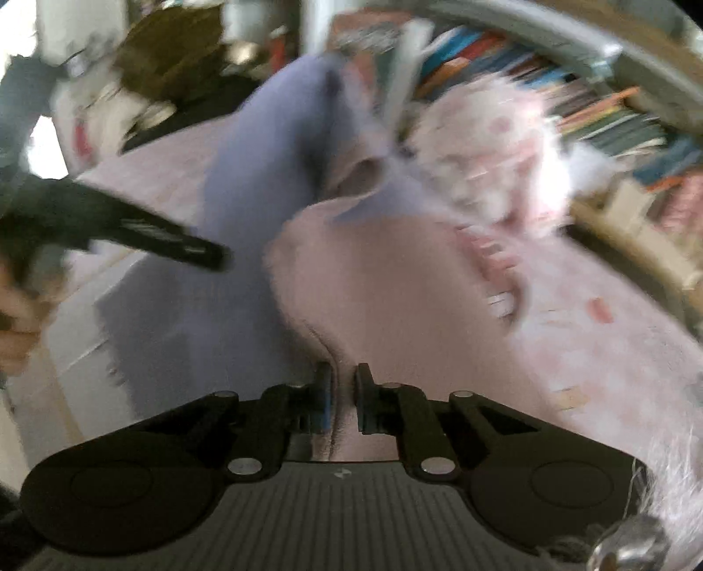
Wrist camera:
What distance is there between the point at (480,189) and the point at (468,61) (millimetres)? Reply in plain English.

A string stretched from the point at (480,189) to the point at (468,61) would measure 248 mm.

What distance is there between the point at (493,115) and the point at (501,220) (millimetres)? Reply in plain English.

A string stretched from the point at (493,115) to the point at (501,220) would measure 126 mm.

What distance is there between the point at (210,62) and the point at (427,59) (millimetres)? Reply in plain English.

A string stretched from the point at (210,62) to the point at (427,59) would measure 470 mm.

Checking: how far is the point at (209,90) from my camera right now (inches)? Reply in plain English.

The camera sees the point at (209,90) at a depth of 22.4 in.

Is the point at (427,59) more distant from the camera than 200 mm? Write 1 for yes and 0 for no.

1

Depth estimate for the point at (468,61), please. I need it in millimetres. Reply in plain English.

The point at (468,61) lies at roughly 390 mm from the camera.

